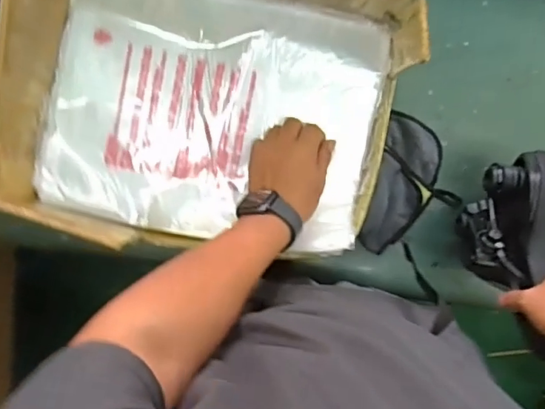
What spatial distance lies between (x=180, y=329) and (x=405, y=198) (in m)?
0.418

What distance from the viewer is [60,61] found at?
627mm

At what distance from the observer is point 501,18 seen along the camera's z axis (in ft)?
2.359

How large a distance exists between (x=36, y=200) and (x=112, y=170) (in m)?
0.095

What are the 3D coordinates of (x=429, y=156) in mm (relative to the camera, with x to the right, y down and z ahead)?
(214, -65, 725)

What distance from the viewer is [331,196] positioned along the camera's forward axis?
0.682 m

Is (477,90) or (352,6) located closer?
(352,6)

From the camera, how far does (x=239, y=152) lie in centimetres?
67.7

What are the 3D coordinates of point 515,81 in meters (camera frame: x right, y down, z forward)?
(0.337, -0.170, 0.739)

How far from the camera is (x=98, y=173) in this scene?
2.109 feet

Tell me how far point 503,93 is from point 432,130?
0.114 meters

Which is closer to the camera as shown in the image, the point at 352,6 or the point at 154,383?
the point at 154,383

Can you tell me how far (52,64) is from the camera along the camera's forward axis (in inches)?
24.28

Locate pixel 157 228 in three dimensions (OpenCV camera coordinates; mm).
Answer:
(-149, 31, 675)

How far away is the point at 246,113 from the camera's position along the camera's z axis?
0.668 metres

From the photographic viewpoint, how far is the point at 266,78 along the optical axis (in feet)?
2.156

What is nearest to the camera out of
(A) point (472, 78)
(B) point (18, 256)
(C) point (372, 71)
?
(C) point (372, 71)

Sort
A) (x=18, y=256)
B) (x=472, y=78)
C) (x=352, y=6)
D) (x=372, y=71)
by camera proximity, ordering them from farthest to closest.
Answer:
(x=18, y=256)
(x=472, y=78)
(x=372, y=71)
(x=352, y=6)

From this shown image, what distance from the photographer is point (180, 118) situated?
0.664 metres

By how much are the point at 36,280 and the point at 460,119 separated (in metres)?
0.845

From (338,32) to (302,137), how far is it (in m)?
0.135

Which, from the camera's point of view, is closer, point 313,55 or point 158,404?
point 158,404

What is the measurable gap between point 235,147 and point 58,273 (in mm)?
604
